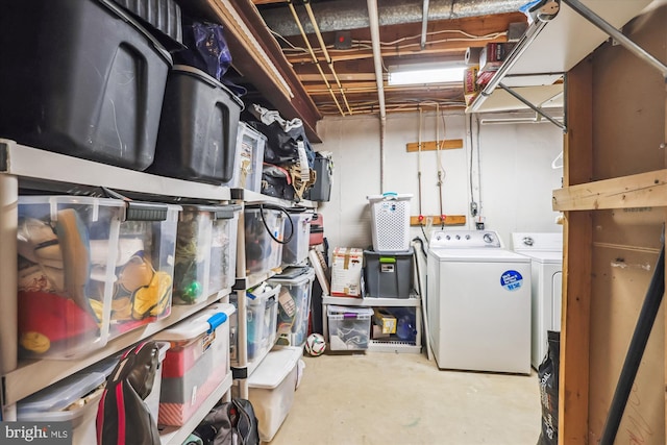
**Question:** Tell which is farther away: the electrical wire at pixel [478, 169] or the black plastic storage bin at pixel [197, 128]. Answer in JSON.
**Answer:** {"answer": "electrical wire"}

